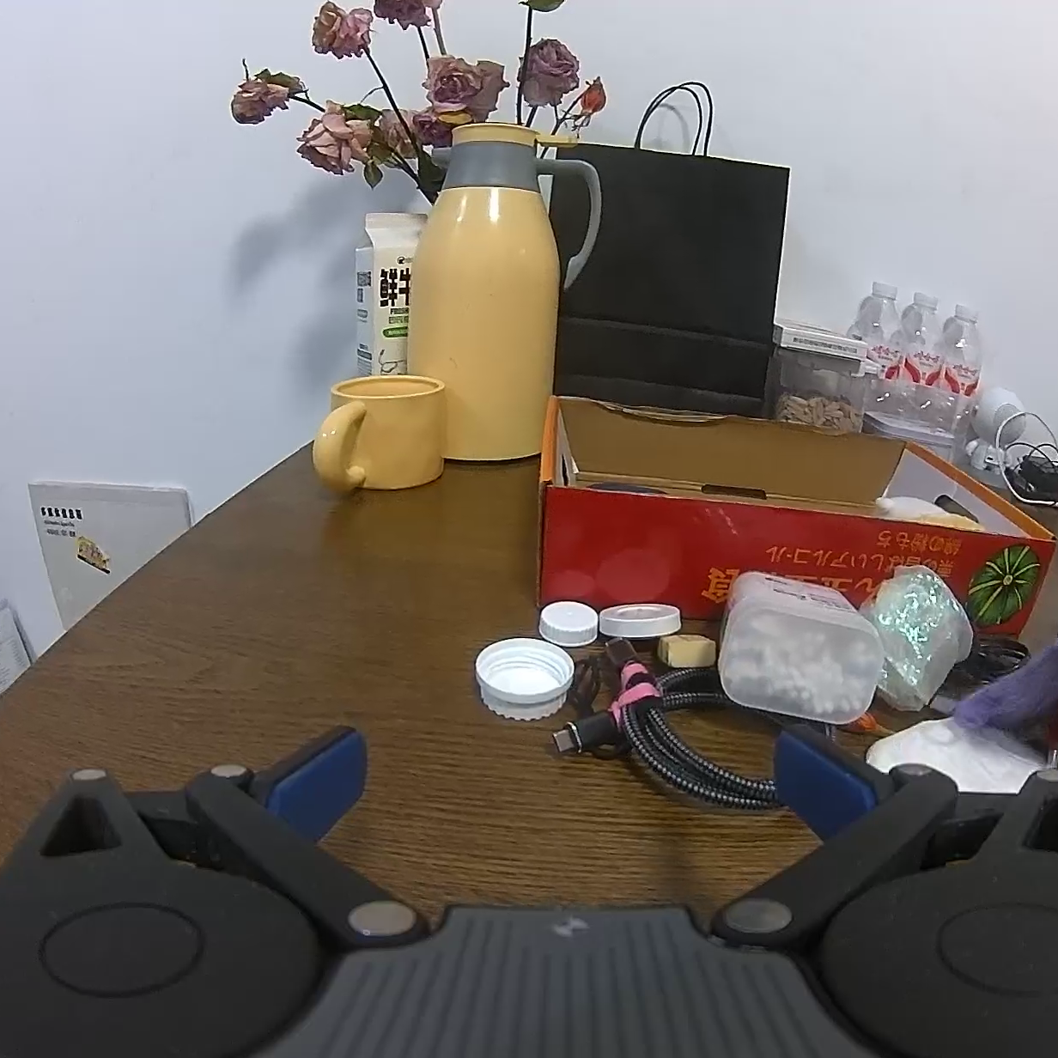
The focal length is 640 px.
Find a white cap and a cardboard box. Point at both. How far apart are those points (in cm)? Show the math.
White cap: pixel (568, 622), depth ~ 31.7 cm
Cardboard box: pixel (654, 506), depth ~ 31.1 cm
Offset across the image ~ 7.1 cm
Depth offset = 31.7 - 31.1 = 0.6 cm
Straight-line distance = sqrt(offset across the image**2 + depth offset**2) = sqrt(7.1**2 + 0.6**2) = 7.1 cm
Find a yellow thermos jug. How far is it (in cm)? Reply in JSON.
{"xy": [483, 296], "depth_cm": 50.5}
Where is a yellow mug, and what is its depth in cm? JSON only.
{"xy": [383, 432], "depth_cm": 47.1}
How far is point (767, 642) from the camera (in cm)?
24.5
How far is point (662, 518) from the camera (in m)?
0.314
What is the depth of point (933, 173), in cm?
61.9
